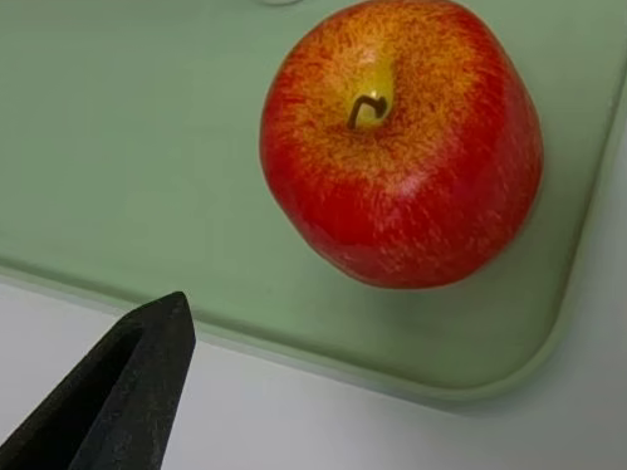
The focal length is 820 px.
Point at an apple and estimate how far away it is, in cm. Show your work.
Location: (398, 112)
Endpoints: (322, 23), (483, 264)
Size in the image = √((483 - 322)² + (264 - 23)²) = 290 px
Actual size ≈ 7.9 cm
Distance = focal length × actual size / size in the image = 820 × 7.9 / 290 = 22.3 cm
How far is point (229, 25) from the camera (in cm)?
31.9
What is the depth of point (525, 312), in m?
0.26
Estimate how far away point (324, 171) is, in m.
0.21
